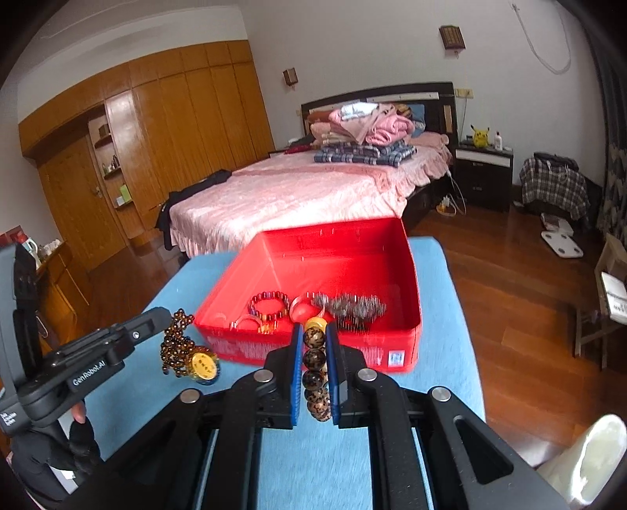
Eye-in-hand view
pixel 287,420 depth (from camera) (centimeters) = 6.2
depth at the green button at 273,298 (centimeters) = green button not found
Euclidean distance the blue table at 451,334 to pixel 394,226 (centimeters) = 18.6
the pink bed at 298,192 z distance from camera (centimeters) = 98.7
